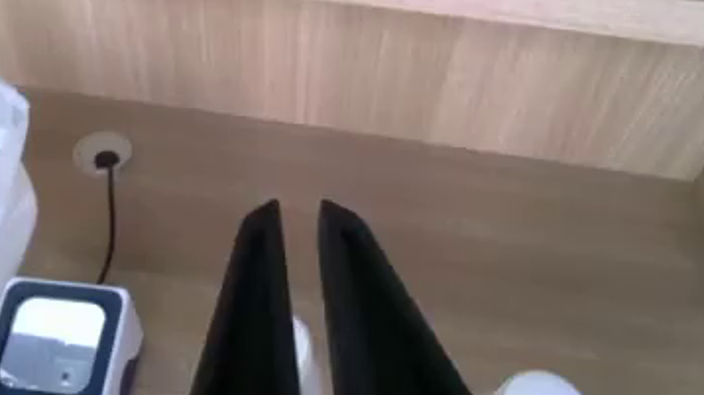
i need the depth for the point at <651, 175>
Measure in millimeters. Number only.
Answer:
694
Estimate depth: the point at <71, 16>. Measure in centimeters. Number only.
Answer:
59.7
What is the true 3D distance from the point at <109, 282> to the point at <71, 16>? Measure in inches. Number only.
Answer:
10.4
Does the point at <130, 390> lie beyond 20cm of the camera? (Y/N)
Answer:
Y.
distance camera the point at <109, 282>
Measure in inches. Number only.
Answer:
20.5
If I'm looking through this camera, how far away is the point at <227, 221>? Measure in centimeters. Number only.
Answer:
58.2
